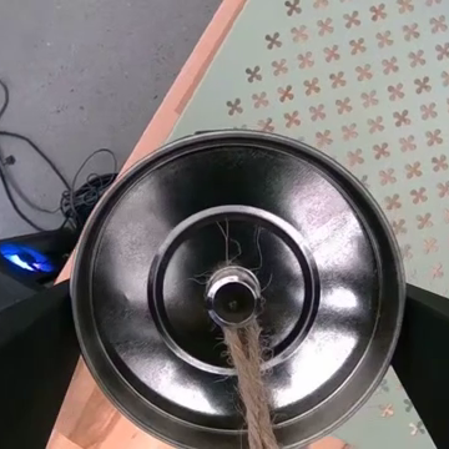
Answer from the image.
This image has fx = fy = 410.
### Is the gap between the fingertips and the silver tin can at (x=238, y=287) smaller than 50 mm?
Yep

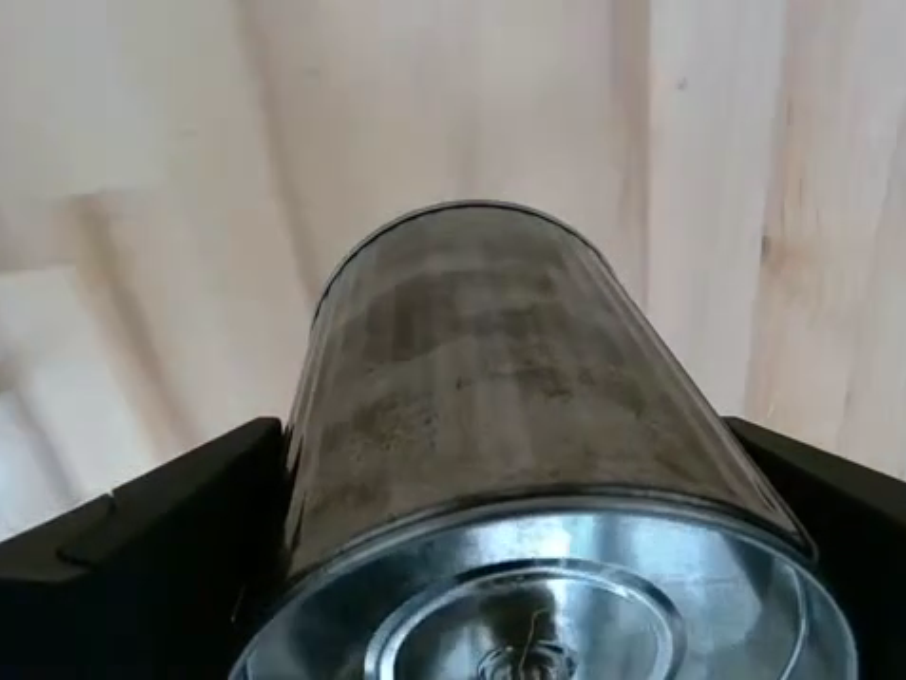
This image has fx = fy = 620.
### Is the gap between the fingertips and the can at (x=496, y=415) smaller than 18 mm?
Nope

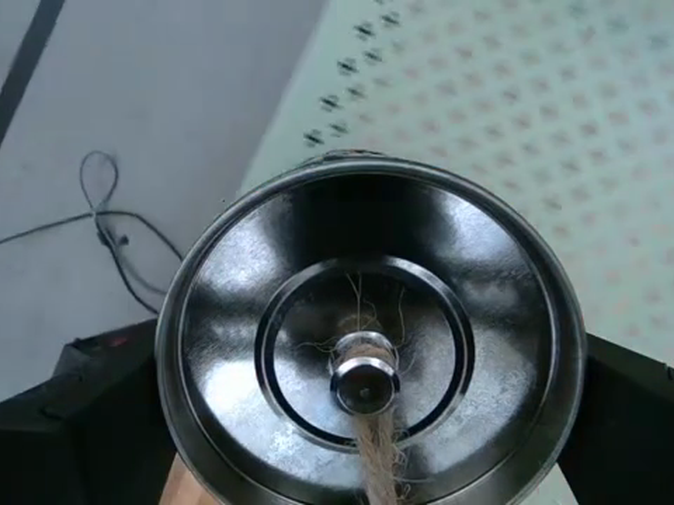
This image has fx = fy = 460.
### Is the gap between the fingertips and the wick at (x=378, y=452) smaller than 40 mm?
Yep

